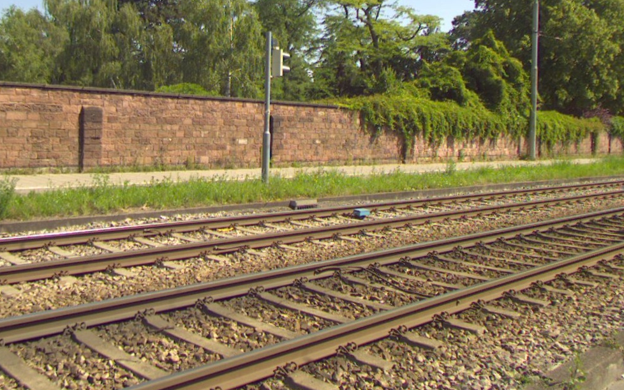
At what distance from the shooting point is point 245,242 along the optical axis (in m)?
8.12

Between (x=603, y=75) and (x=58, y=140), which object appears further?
(x=603, y=75)

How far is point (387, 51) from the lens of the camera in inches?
1831

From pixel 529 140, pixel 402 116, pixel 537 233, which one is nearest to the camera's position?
pixel 537 233

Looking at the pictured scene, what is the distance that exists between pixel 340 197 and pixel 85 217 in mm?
6015

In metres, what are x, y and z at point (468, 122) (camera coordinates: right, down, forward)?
(6.92, -3.20, 30.33)

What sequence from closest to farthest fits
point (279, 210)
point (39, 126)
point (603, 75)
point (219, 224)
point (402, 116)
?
1. point (219, 224)
2. point (279, 210)
3. point (39, 126)
4. point (402, 116)
5. point (603, 75)

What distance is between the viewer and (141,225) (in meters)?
8.68

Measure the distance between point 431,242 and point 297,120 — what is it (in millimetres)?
13239

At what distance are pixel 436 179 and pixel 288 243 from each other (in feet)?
29.8

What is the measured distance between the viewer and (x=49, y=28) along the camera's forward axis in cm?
6060

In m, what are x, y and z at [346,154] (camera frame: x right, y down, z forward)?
(1.18, -1.43, 23.54)

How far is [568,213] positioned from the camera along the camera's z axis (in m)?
13.8

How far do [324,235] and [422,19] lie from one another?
40.5 metres

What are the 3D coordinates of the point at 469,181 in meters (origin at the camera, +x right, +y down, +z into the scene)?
(4.10, -0.37, 18.08)

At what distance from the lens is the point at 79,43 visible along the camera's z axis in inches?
1846

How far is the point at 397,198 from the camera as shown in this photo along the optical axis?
1496cm

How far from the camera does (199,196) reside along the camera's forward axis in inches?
430

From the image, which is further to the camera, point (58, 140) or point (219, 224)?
point (58, 140)

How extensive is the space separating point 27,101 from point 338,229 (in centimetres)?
851

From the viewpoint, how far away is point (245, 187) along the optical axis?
11886 mm

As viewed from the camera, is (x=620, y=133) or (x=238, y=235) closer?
(x=238, y=235)

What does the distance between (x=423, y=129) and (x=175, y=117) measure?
42.4 feet
